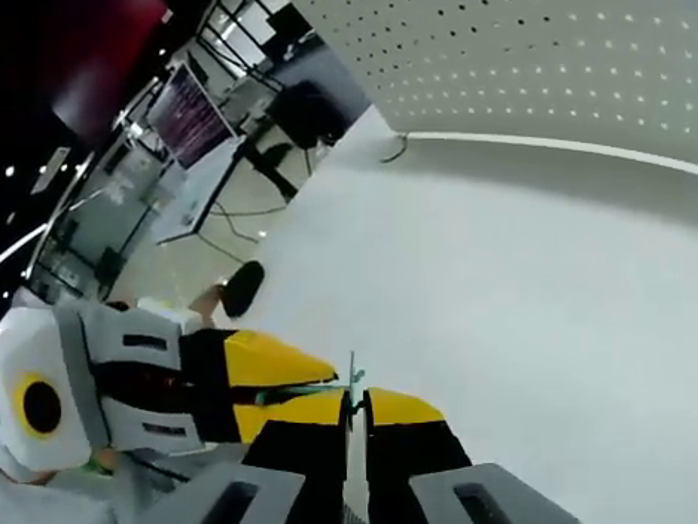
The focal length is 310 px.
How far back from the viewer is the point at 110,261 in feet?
14.62

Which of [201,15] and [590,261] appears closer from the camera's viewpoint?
[590,261]

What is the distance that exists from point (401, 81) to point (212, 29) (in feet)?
20.42

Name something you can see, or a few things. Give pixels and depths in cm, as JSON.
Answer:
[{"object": "wide white table", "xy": [576, 308], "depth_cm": 19.9}, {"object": "lit monitor", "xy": [182, 113], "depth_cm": 65.3}]

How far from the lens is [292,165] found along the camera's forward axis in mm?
2807

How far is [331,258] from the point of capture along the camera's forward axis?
1.371ft

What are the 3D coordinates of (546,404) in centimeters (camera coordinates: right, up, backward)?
(14.2, -10.6, -17.9)

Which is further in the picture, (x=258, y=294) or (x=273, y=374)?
(x=258, y=294)

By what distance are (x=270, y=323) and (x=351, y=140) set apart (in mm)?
373

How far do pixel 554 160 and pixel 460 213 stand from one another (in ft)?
0.41

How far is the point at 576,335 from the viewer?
0.621 feet

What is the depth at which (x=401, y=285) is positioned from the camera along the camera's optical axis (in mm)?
324

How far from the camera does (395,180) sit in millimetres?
425

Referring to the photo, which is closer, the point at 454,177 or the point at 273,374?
the point at 273,374

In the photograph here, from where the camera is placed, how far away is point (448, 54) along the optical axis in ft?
0.89

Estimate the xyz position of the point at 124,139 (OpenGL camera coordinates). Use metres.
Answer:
(-4.002, 2.089, -4.198)

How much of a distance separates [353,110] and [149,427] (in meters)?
2.47

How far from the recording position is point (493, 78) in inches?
10.34
